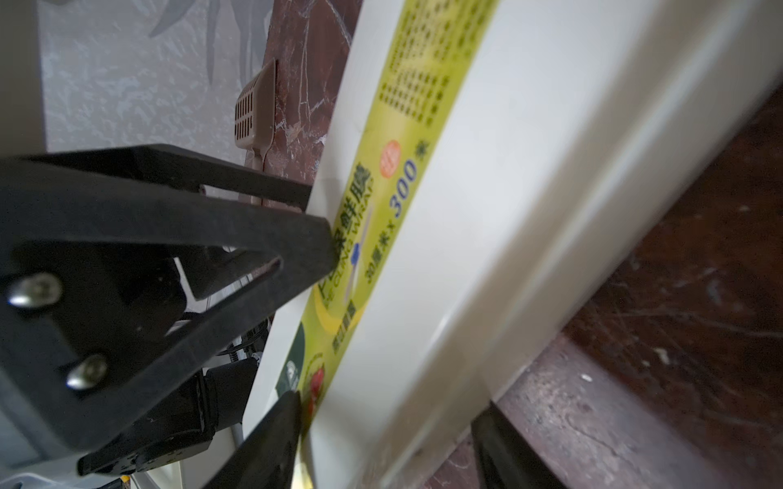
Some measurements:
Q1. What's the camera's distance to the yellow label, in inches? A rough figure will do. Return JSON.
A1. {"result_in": 2}

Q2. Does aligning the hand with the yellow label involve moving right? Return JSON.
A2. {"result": true}

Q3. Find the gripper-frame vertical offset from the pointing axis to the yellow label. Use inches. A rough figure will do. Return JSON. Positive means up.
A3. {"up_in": 4}

